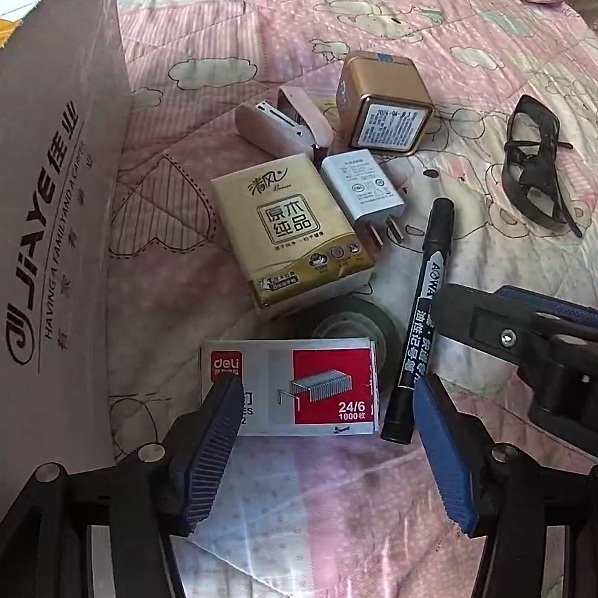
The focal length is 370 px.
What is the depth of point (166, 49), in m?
0.249
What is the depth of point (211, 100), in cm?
22.5
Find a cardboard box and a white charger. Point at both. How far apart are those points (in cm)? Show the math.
Cardboard box: at (312, 386), depth ≈ 14.0 cm
White charger: at (356, 180), depth ≈ 19.1 cm
Difference across the image ≈ 9.6 cm
Depth difference = 19.1 - 14.0 = 5.1 cm
Straight-line distance = √(difference across the image² + depth difference²) = √(9.6² + 5.1²) = 10.9 cm
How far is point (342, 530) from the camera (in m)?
0.135
